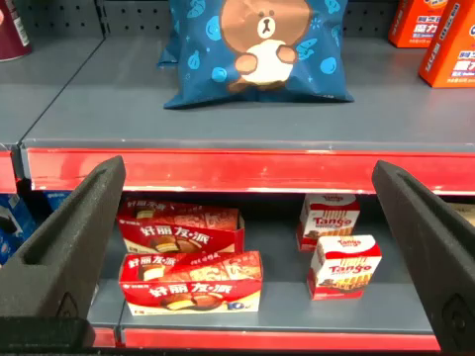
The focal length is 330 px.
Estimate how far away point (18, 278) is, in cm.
7.1
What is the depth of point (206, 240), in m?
0.642
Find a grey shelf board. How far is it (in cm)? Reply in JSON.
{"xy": [406, 117], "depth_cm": 33.7}
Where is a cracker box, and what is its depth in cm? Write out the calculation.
Pixel: (173, 283)
Endpoints: (121, 285), (261, 281)
Apparent size = √((261 − 121)² + (285 − 281)²) = 140 px
Real size ≈ 23.5 cm
Distance from the camera = focal length × real size ÷ apparent size = 330 × 23.5 ÷ 140 = 55.4 cm
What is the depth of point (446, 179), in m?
0.303
